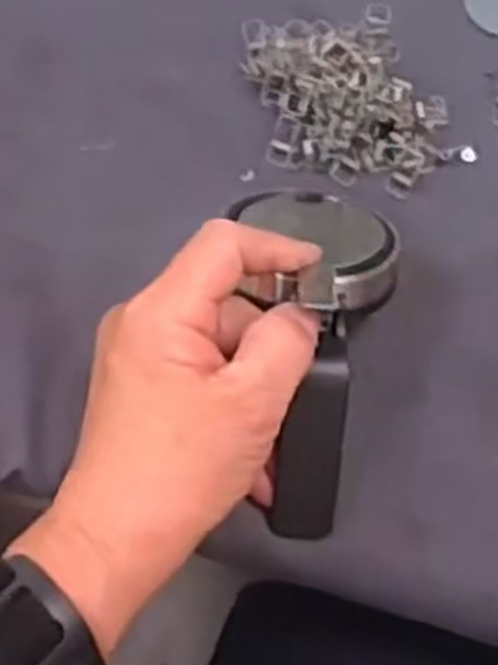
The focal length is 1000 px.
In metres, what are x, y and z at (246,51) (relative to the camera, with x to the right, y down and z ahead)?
(-0.001, -0.133, 0.462)

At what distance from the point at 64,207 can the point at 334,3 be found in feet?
0.580

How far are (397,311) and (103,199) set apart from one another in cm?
13.2

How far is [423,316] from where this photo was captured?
421 millimetres

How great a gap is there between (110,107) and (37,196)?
5.7 centimetres

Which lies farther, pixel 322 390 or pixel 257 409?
pixel 322 390

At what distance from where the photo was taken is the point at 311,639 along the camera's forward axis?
429 mm

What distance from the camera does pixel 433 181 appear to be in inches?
17.69

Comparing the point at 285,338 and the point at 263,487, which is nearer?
the point at 285,338

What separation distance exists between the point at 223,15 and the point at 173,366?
8.86 inches

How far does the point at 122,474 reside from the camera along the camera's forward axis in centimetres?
31.5

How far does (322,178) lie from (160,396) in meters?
0.162

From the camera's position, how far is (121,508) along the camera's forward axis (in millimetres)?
311

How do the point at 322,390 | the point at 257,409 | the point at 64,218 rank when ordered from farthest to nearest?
the point at 64,218 > the point at 322,390 > the point at 257,409

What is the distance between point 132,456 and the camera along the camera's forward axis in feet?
1.035

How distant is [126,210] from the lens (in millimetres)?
423

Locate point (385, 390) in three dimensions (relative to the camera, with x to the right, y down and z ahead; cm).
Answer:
(5.3, 2.1, 40.8)

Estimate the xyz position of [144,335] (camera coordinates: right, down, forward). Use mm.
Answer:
(-34, 1, 326)

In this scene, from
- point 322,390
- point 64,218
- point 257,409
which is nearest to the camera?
point 257,409

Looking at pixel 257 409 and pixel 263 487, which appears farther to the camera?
pixel 263 487

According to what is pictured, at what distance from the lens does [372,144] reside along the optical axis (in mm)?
445

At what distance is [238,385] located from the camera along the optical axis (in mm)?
325
